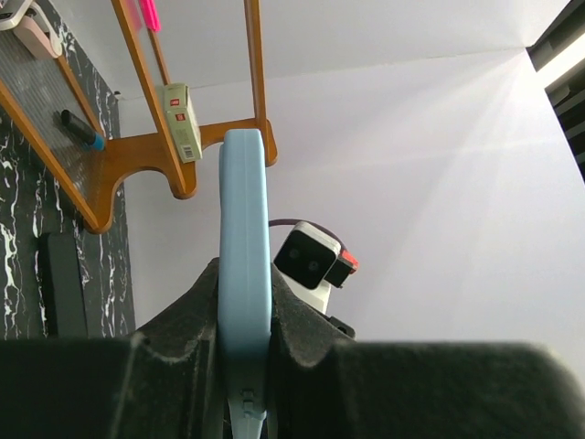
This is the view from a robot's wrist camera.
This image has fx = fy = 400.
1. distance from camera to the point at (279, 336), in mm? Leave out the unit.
80
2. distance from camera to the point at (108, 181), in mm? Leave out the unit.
606
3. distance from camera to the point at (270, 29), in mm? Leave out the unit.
768
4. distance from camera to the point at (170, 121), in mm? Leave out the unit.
535
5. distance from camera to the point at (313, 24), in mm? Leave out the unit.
779
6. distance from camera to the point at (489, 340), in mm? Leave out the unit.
832
